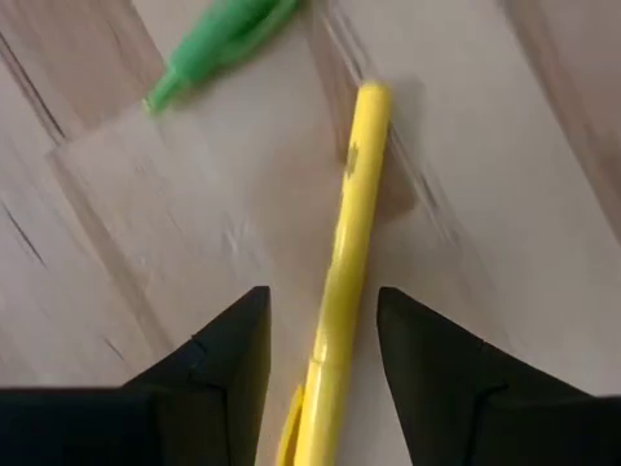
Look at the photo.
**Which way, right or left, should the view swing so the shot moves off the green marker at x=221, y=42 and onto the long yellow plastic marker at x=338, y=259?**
Right

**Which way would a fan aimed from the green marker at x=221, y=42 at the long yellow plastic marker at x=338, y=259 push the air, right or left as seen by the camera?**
Right

